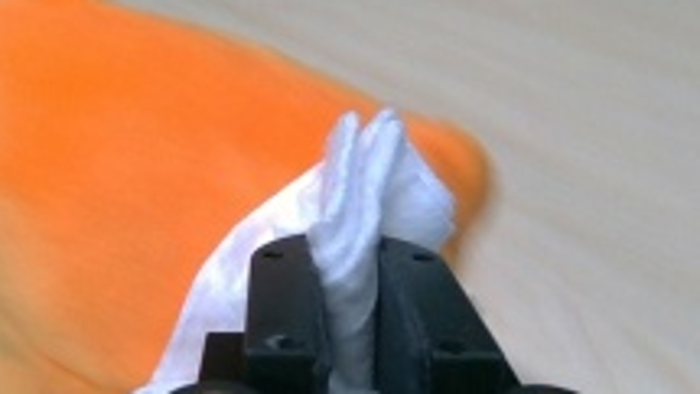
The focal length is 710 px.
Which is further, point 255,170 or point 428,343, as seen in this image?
point 255,170

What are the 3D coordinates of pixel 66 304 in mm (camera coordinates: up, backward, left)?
(-18, -112, 47)

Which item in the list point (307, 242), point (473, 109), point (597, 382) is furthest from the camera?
point (473, 109)

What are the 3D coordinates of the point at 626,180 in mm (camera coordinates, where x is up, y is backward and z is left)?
(6, -283, -104)

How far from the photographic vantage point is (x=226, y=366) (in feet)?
0.257

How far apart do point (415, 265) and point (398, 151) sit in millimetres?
25

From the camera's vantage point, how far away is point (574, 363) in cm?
22.3

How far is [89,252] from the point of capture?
131mm

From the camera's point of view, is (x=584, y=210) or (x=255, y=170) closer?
(x=255, y=170)

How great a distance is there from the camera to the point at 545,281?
0.811 feet

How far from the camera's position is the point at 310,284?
8.6 cm

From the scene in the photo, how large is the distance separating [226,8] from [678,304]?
0.278 metres

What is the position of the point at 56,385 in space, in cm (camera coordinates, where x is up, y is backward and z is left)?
(-2.9, -10.4, 4.6)

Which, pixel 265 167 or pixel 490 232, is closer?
pixel 265 167

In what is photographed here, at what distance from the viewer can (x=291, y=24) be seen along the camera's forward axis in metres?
0.385

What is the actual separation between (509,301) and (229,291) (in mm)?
162

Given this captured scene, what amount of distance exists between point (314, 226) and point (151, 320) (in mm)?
30

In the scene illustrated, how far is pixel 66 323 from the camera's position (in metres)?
0.109

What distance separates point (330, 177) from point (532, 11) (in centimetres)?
30.5

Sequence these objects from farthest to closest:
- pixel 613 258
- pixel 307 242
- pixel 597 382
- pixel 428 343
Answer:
pixel 613 258, pixel 597 382, pixel 307 242, pixel 428 343

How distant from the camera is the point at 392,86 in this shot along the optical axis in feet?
1.106

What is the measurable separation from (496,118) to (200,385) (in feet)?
0.865

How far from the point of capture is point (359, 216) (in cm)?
10.4
